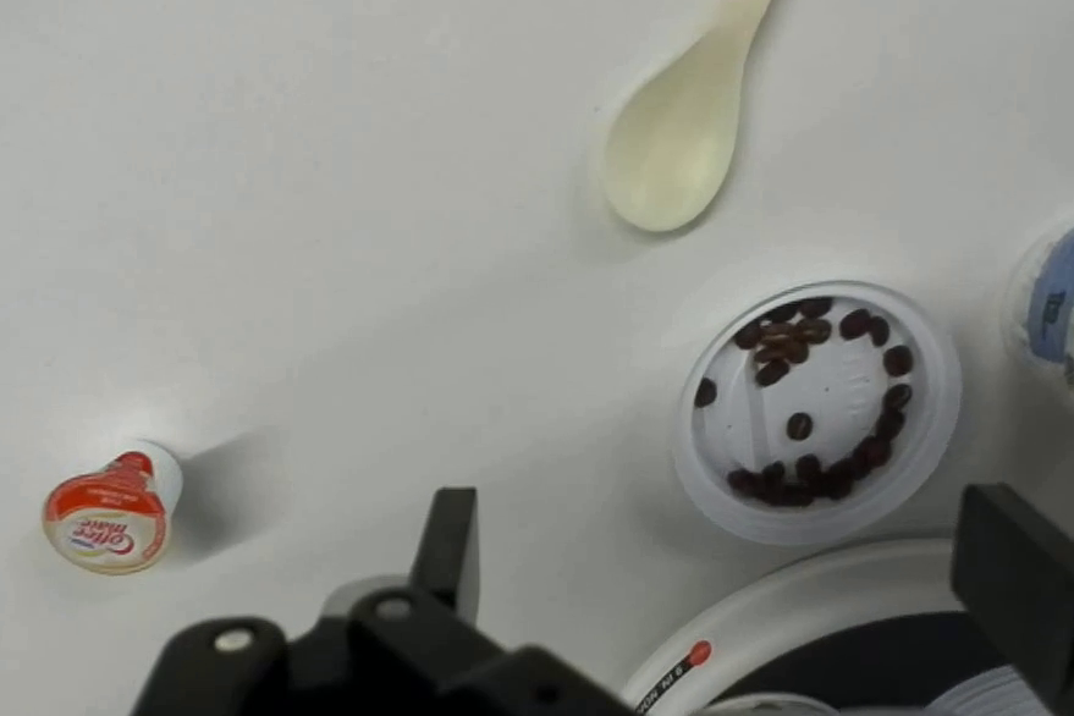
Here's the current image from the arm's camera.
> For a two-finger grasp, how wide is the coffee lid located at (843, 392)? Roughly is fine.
About 9 cm, judging by the image.
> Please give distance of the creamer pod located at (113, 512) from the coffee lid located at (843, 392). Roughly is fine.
Approximately 22 cm.
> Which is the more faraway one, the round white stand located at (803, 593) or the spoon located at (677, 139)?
The round white stand is the farther one.
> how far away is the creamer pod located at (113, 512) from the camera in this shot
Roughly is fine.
I'd say 25 cm.
